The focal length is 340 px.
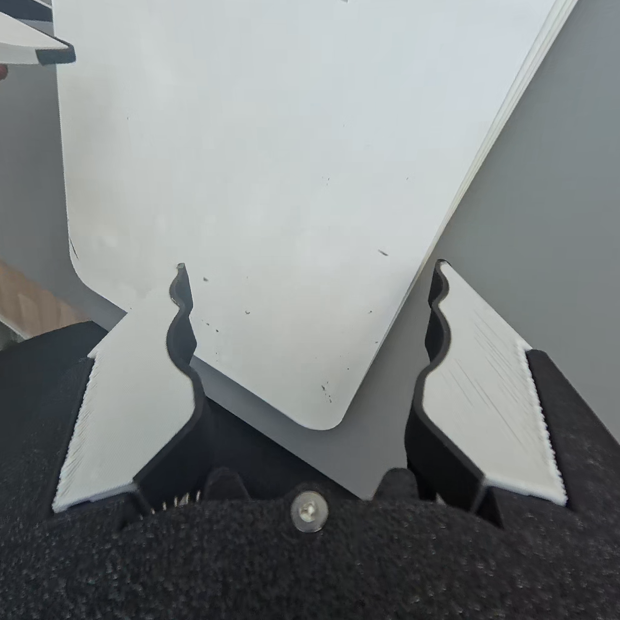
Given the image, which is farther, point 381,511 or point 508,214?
point 508,214

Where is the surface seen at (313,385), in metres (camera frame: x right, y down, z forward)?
(0.002, 0.043, 0.195)

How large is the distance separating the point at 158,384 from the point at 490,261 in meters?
0.140

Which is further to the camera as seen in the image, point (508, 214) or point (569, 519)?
point (508, 214)

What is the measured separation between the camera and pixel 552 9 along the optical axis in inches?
3.78

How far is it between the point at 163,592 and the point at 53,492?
0.029 metres

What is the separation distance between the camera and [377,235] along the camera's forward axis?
0.145 m

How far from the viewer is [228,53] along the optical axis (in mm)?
143

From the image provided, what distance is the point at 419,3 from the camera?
0.108 meters

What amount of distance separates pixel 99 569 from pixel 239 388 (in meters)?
0.213

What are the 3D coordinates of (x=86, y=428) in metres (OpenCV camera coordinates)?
(-0.045, 0.023, 0.069)

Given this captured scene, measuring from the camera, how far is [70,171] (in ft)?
0.714

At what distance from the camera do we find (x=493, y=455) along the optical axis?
0.065 m

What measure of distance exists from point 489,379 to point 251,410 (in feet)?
0.683

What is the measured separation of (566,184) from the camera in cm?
12.6

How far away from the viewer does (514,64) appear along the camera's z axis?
104 millimetres

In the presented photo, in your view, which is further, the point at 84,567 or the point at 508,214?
the point at 508,214

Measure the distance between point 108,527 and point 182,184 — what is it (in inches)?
6.59

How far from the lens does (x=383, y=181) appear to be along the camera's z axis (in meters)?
0.135

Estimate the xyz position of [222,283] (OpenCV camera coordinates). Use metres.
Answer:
(-0.051, -0.016, 0.196)

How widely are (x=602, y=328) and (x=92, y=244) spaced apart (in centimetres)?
29.5
